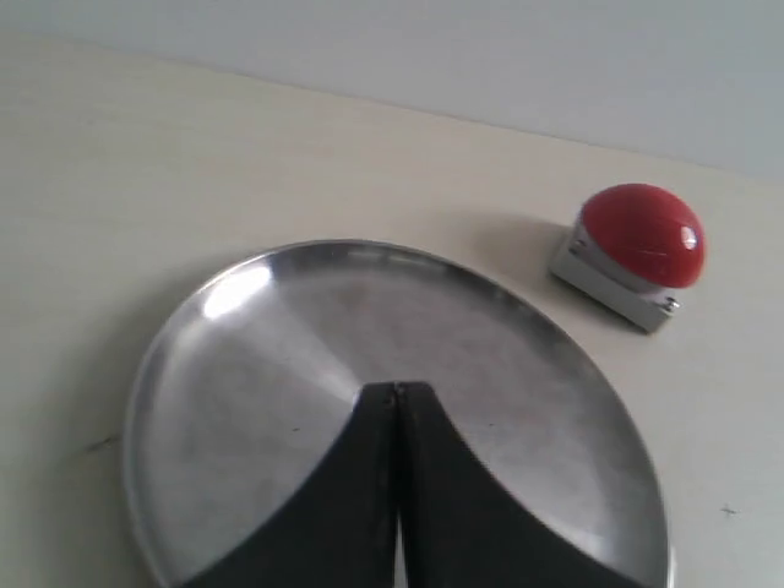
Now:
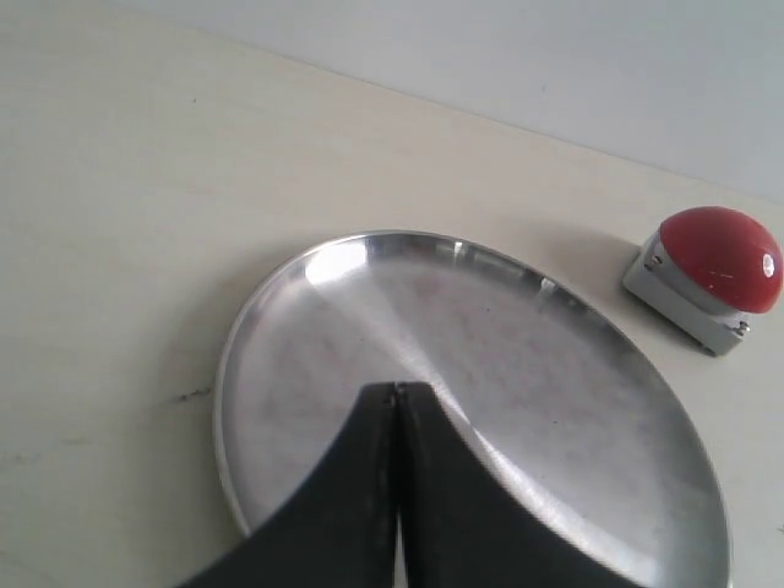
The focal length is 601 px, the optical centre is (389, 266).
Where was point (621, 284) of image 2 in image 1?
[549, 270]
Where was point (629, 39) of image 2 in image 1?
[541, 25]
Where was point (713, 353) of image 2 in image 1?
[645, 331]
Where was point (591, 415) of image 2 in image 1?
[527, 411]
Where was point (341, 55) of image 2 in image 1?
[252, 59]
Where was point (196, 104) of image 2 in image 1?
[95, 123]
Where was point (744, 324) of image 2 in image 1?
[671, 299]
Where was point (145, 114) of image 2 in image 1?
[37, 139]
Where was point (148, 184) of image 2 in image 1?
[43, 215]
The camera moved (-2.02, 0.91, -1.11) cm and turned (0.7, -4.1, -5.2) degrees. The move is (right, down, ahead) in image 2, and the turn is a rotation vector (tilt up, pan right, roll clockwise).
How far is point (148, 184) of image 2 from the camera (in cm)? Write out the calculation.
In image 1: (43, 215)
Lens distortion: small
With the camera's turn undone = (43, 215) rotated by (-0.7, 4.1, 5.2) degrees = (104, 196)
Disparity in x = 104 - 148 = -44 px
Pixels from centre = 104 - 389 = -285 px
Depth = (focal length · move right - pixels from centre · move ahead) / disparity = (601 · (-2.02) - (-285) · (-1.11)) / (-44) = (-1214.02 - 316.35) / (-44) = -1530.37 / (-44) = 34.8 cm
